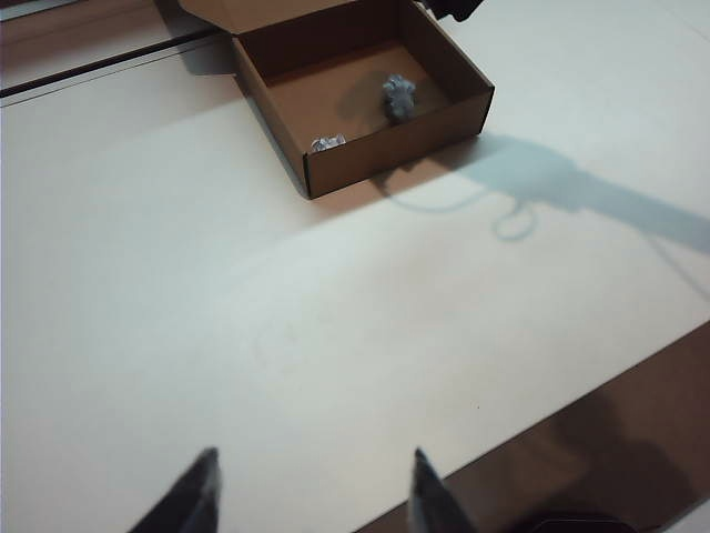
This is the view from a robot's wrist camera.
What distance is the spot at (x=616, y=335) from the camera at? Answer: 432 mm
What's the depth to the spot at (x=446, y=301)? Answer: 447 mm
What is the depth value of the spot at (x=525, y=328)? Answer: 434 mm
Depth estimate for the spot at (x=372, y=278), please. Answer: 457 mm
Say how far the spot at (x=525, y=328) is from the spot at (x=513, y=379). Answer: 48 mm
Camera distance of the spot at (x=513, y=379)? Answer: 412 mm
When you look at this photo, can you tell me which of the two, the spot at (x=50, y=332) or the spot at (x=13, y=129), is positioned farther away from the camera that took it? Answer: the spot at (x=13, y=129)
